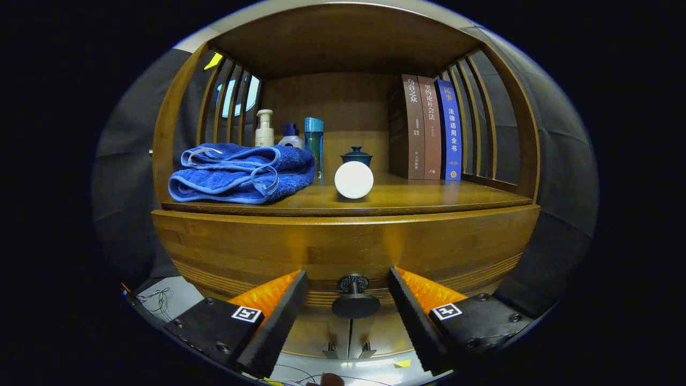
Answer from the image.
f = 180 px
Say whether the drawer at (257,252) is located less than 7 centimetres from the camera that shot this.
No.
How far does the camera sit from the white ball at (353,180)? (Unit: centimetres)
15.8 centimetres.
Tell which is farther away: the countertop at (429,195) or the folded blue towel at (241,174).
The countertop.
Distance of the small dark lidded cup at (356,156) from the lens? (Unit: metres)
0.356 metres.
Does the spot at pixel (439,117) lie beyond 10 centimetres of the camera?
Yes.
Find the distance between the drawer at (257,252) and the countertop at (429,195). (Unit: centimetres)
18.1 centimetres.
